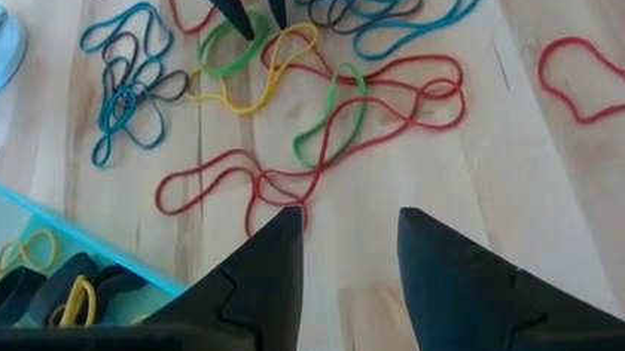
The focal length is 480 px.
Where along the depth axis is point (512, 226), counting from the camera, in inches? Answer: 9.8
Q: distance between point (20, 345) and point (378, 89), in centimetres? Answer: 28.8
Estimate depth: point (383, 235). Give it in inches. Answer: 10.8
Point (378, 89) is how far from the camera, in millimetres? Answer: 308
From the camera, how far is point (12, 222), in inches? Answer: 15.6
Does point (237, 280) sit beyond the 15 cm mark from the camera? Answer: No
